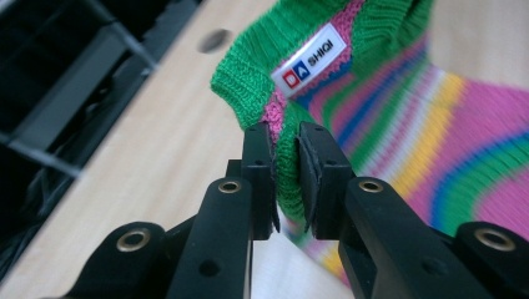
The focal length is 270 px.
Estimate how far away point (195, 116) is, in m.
0.30
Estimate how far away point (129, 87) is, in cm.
159.1
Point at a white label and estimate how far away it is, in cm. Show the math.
Pixel: (315, 56)
Edges: (299, 50), (319, 72)
Apparent size = √((319 - 299)² + (72 - 50)²) = 30 px
True size ≈ 1.4 cm
Depth = focal length × true size / apparent size = 270 × 1.4 / 30 = 12.6 cm
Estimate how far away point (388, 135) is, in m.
0.20
